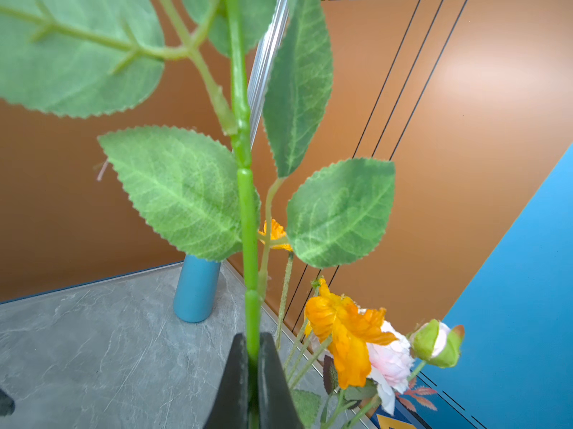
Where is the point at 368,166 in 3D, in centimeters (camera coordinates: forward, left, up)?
(8.2, -2.6, 1.5)

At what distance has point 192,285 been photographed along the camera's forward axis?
0.526m

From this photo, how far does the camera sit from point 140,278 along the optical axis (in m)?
0.617

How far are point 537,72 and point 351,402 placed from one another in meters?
0.487

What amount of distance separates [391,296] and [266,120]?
21.21 inches

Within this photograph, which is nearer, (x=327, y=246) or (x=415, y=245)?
(x=327, y=246)

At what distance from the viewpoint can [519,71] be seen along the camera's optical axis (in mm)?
400

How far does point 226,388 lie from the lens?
66mm

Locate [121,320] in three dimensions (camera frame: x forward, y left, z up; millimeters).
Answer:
(501, 370, -221)

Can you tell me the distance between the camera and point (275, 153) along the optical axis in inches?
3.33

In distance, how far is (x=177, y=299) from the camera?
555 millimetres

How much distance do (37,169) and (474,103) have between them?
2.620 feet

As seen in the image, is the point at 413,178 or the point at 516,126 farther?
the point at 413,178

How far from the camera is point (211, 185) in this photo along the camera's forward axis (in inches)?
2.88

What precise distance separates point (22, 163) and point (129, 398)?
0.451 m

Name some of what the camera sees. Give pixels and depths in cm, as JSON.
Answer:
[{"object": "orange wall", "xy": [500, 74], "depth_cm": 41.1}]

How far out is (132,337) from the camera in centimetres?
48.3

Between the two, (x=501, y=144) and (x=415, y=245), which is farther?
(x=415, y=245)
